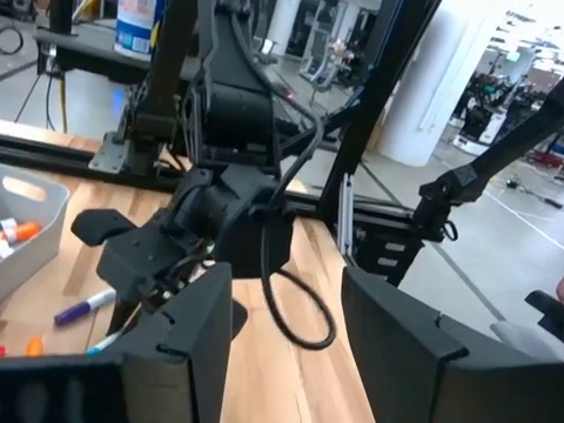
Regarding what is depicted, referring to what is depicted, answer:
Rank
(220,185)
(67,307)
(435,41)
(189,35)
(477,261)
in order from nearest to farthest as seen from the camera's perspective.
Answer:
(220,185) → (67,307) → (189,35) → (477,261) → (435,41)

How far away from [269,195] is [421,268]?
92.86 inches

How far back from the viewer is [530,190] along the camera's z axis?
4578 mm

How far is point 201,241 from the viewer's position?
0.316 m

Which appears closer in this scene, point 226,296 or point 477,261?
point 226,296

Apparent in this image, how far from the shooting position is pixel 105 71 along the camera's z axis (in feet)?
2.819

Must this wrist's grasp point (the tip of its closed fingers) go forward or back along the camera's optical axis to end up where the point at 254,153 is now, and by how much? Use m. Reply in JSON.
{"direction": "forward", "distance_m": 0.219}

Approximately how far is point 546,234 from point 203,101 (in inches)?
168.98

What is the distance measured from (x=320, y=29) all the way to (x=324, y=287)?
431.8 cm

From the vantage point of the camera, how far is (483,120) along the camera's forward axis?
450.3 cm

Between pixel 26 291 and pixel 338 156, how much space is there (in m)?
0.531

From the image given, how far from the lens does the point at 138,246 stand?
30.7cm

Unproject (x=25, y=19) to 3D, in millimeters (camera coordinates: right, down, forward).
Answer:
(-2694, -2018, 3799)

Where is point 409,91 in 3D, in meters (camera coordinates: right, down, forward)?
(1.201, -1.141, 3.687)

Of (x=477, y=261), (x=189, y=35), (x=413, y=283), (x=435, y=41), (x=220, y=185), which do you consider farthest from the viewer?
(x=435, y=41)

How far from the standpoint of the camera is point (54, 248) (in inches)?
17.14

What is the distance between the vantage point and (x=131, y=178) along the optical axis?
636mm

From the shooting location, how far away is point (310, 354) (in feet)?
1.455

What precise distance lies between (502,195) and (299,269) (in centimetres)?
457.5

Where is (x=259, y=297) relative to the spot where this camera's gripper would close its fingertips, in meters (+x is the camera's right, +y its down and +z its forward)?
(-0.034, 0.094, 0.391)

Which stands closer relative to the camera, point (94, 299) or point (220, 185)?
point (220, 185)

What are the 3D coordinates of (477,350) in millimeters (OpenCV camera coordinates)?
(32, 23, 64)

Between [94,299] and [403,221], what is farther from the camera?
[403,221]

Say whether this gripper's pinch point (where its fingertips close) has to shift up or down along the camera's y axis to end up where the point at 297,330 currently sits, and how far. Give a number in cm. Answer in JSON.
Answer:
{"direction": "down", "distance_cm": 12.8}

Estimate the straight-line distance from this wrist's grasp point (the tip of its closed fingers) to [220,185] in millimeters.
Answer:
195

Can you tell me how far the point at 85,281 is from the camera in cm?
42.9

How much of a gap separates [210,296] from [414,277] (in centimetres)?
239.3
